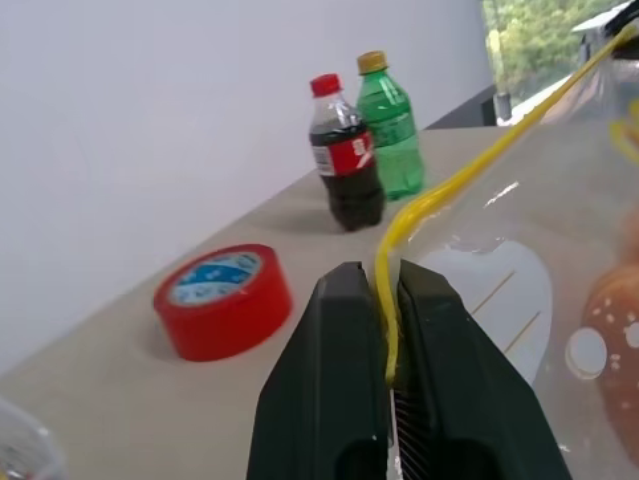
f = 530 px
The surface at (x=330, y=312) is how far from the camera? (Unit: inches) The range from the camera to the surface at (x=330, y=312) is 2.9 in.
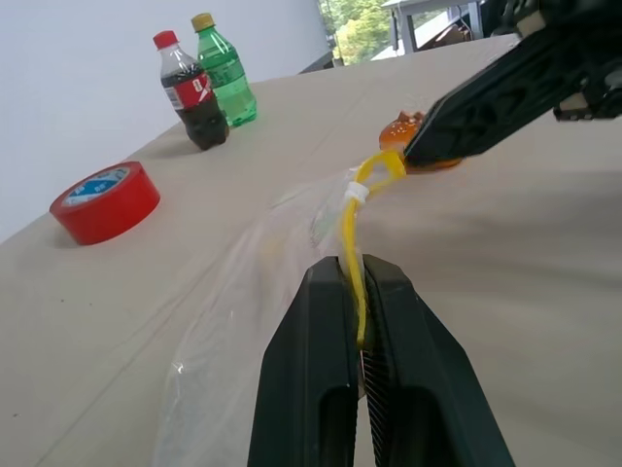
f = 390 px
The surface at (x=8, y=329) is how far from the camera? (Unit: inches) The range from the camera to the surface at (x=8, y=329) is 13.3 in.
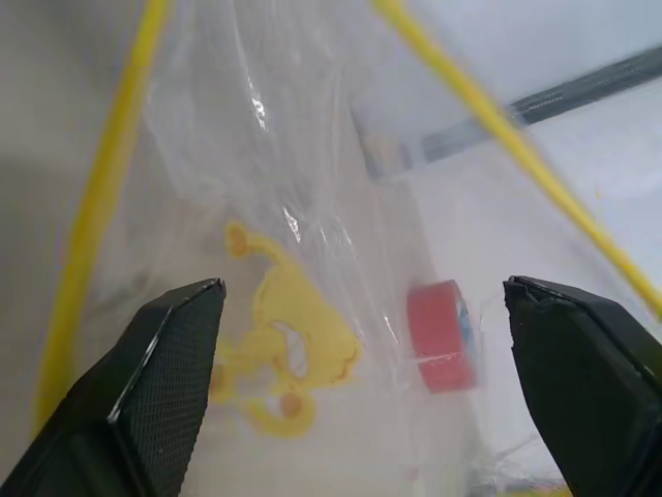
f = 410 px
The surface at (x=199, y=414) is how far from the camera? (Unit: inches) The range from the camera to the surface at (x=199, y=414) is 3.2 in.
